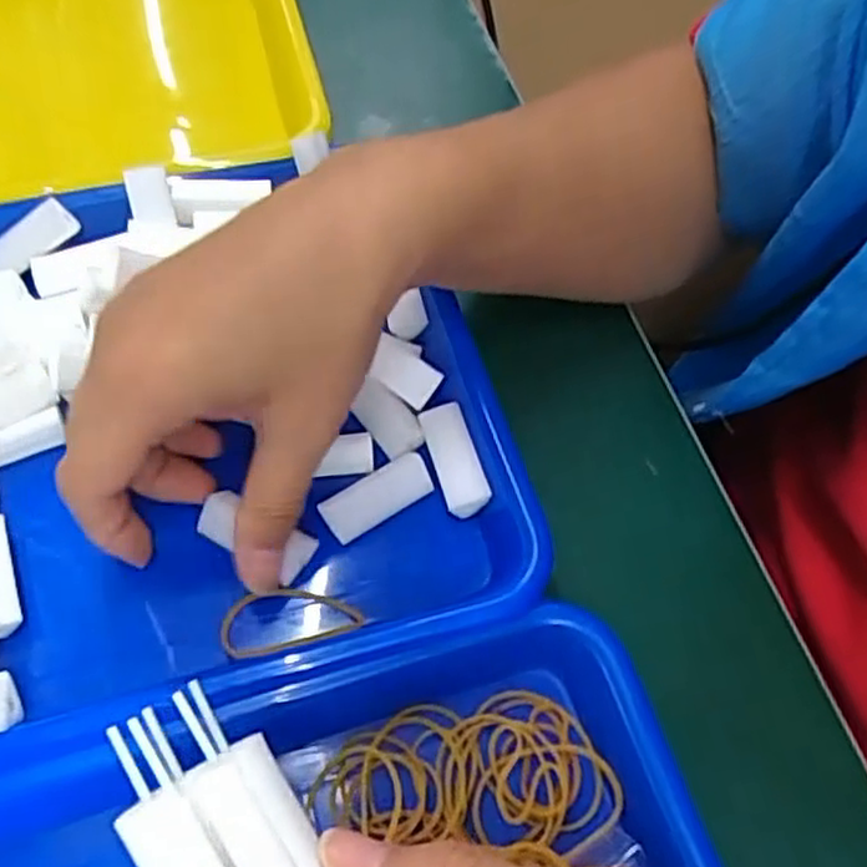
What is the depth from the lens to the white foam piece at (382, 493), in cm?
34.9
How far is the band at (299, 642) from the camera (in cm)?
32.3
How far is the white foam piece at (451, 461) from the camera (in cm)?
35.2
